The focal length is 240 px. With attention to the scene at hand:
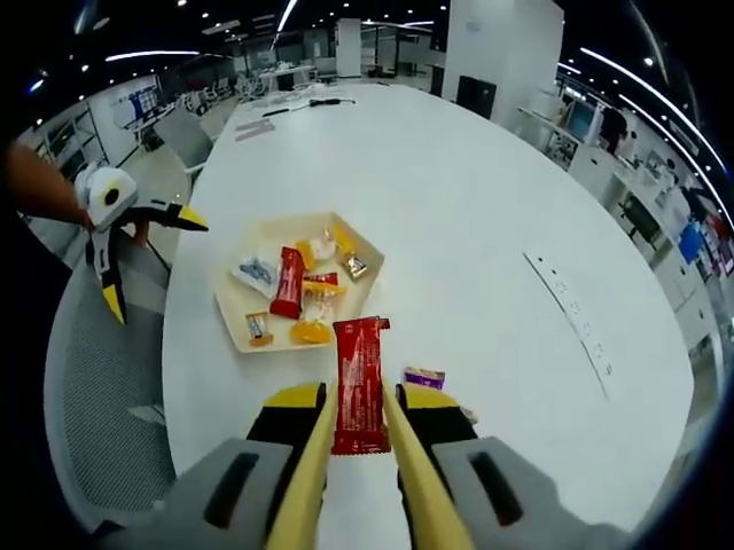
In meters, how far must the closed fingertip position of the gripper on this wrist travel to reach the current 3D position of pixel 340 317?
0.147

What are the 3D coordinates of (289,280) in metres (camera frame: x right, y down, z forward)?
(-0.090, 0.003, 0.283)

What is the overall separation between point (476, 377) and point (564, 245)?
0.359 meters

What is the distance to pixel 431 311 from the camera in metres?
0.285

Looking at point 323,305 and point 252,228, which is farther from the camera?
point 252,228

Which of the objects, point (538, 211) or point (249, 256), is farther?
point (538, 211)

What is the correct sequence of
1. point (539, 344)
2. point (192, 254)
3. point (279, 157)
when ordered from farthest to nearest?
point (279, 157), point (192, 254), point (539, 344)

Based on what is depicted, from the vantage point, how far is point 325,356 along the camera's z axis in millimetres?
251

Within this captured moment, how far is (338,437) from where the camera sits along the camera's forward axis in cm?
11.0

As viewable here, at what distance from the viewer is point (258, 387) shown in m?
0.227

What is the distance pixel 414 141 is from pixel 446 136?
141 mm

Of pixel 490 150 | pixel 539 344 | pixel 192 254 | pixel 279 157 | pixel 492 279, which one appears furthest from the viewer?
pixel 490 150

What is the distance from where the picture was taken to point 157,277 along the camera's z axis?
0.305 metres

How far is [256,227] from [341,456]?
318 mm

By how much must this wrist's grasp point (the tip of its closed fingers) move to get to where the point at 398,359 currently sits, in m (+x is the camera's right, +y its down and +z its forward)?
(0.027, 0.033, 0.122)

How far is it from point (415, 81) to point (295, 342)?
5.471m

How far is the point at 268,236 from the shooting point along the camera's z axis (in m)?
0.339

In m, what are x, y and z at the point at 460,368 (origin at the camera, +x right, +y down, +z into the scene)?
(0.108, 0.102, 0.242)

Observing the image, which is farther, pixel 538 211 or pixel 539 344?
pixel 538 211

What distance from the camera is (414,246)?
1.138ft

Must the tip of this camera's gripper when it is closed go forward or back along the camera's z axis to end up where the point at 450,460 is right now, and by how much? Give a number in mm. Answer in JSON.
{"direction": "back", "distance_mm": 77}

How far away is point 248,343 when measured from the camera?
0.241m

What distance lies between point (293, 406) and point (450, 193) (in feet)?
1.513

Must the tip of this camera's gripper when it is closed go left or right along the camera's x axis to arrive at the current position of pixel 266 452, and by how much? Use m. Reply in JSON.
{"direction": "left", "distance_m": 0.040}

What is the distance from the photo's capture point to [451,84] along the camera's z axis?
217.5 cm

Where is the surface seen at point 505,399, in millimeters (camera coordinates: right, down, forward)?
(161, 139, 215)

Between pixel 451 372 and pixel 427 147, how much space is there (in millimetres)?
570
